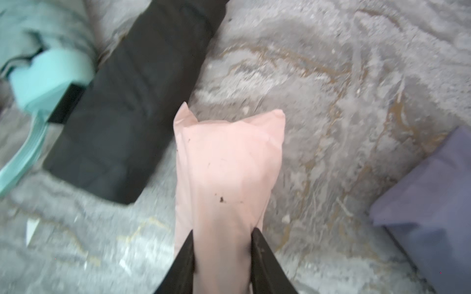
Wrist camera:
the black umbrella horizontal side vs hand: left
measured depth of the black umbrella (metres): 0.10
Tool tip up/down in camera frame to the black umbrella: up
